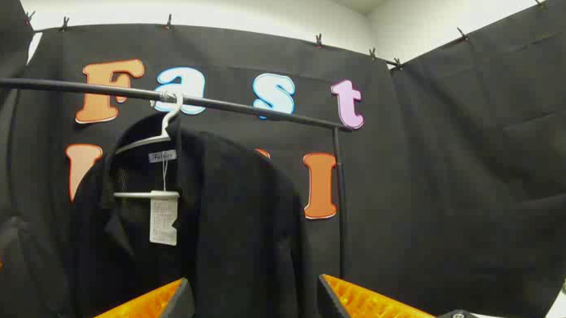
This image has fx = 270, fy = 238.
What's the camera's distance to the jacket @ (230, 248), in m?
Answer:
I'd estimate 0.331 m.
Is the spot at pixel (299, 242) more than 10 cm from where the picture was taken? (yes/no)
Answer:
yes
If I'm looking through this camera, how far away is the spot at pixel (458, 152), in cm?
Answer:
It's about 120.8 cm away.
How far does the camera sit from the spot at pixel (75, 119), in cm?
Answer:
About 81.1 cm.
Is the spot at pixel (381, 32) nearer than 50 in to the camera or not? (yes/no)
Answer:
no
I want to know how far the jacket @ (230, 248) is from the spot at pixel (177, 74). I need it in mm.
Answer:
Roughly 973 mm in a straight line.
